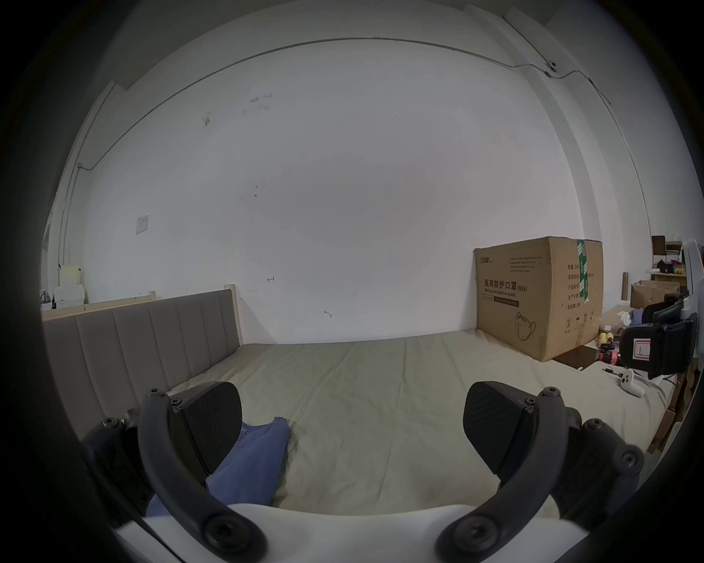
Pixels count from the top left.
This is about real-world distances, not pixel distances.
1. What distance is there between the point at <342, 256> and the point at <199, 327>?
0.844 meters
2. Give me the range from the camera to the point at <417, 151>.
1.112 meters
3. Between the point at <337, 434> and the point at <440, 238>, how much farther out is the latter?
0.721 meters
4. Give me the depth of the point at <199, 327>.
0.799 meters
